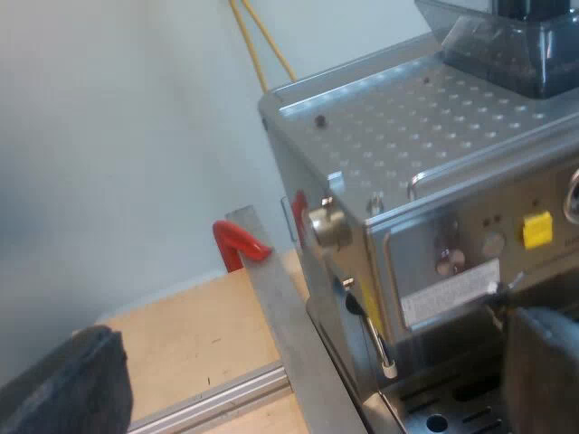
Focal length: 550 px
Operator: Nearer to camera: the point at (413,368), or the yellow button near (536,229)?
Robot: The yellow button near (536,229).
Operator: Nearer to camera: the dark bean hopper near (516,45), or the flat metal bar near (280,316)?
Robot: The dark bean hopper.
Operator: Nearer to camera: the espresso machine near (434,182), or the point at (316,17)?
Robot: The espresso machine near (434,182).
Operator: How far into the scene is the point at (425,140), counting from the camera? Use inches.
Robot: 15 inches.
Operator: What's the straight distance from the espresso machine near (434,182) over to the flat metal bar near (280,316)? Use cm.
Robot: 39 centimeters.
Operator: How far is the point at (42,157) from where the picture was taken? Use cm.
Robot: 76 centimeters.
